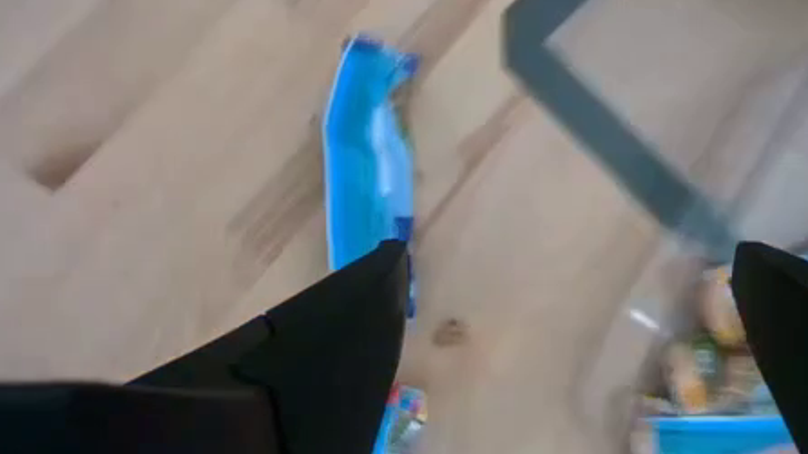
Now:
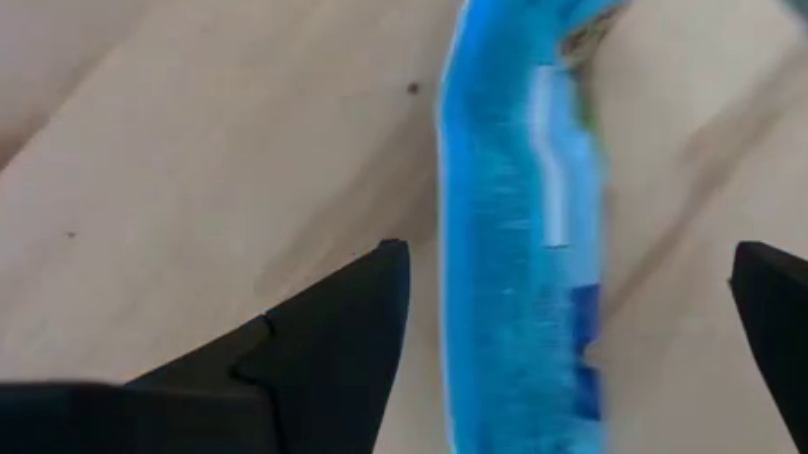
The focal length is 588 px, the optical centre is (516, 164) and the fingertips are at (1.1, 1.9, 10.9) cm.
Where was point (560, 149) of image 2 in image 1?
[391, 149]
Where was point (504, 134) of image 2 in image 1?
[360, 144]
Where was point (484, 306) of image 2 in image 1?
[350, 226]
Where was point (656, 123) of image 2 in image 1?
[442, 134]
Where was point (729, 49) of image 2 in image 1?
[479, 96]
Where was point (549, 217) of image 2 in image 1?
[384, 183]
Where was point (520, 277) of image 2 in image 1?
[369, 214]
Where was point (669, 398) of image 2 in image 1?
[455, 273]
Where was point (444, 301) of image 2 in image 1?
[329, 226]
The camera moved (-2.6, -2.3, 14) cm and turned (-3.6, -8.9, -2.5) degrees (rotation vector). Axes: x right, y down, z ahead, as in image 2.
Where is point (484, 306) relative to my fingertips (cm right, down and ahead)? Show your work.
Same point in image 1: (350, 226)
Lens distortion: small
Without the rotation = (350, 226) rotated by (3.6, 8.9, 2.5) degrees = (444, 182)
Disparity in y = 182 - 306 = -124 px
Pixels from centre = 182 - 164 = 18 px
Depth = (focal length * move down - pixels from centre * move ahead) / disparity = (588 * (-2.3) - 18 * 14) / (-124) = (-1352.4 - 252) / (-124) = -1604.4 / (-124) = 12.9 cm
Right of the camera = (x - centre x) * depth / focal length = (484 - 516) * 12.9 / 588 = -0.7 cm
Down from the camera = (y - centre y) * depth / focal length = (306 - 164) * 12.9 / 588 = 3.1 cm
From the fingertips = (right, down, depth) - fingertips = (-0.7, 3.1, 12.9) - (1.1, 1.9, 10.9) = (-1.8, 1.2, 2.0) cm
Is that point where the fingertips would close? no
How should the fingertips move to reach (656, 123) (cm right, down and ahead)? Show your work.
Same point in image 1: (442, 134)
Lens distortion: small
Without the rotation = (442, 134) rotated by (3.6, 8.9, 2.5) degrees = (536, 96)
Disparity in x = 536 - 656 = -120 px
Pixels from centre = 536 - 516 = 20 px
Depth = (focal length * move right - pixels from centre * move ahead) / disparity = (588 * (-2.6) - 20 * 14) / (-120) = (-1528.8 - 280) / (-120) = -1808.8 / (-120) = 15.1 cm
Right of the camera = (x - centre x) * depth / focal length = (656 - 516) * 15.1 / 588 = 3.6 cm
Down from the camera = (y - centre y) * depth / focal length = (123 - 164) * 15.1 / 588 = -1.1 cm
From the fingertips = (right, down, depth) - fingertips = (3.6, -1.1, 15.1) - (1.1, 1.9, 10.9) = (2.5, -3.0, 4.2) cm
Is that point where the fingertips would close? no
